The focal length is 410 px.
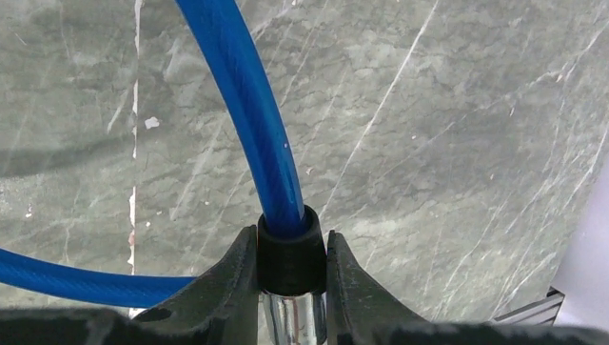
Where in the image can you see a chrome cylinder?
(293, 319)

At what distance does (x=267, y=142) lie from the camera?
108 millimetres

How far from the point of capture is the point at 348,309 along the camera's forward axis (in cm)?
7.8

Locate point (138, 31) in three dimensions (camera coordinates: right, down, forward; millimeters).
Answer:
(-81, -69, 206)

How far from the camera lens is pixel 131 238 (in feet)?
0.790

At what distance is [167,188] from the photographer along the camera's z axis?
0.241 meters

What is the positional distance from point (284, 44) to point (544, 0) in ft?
0.854

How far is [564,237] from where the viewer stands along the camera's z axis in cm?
57.1

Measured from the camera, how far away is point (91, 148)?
0.213 metres

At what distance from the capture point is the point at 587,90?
1.493 feet

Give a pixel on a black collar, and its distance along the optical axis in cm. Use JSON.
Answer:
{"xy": [291, 251], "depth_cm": 11.5}

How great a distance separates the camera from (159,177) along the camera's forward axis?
23.7 cm

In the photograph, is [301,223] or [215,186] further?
[215,186]

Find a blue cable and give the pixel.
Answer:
[237, 74]

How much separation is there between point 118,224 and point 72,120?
63 mm

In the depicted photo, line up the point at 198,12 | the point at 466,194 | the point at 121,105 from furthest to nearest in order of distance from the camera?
1. the point at 466,194
2. the point at 121,105
3. the point at 198,12

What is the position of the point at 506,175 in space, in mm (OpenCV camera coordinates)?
(215, 4, 429)

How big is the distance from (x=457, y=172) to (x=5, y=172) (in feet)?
1.112

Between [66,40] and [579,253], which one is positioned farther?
[579,253]

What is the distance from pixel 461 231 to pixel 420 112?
16.1cm
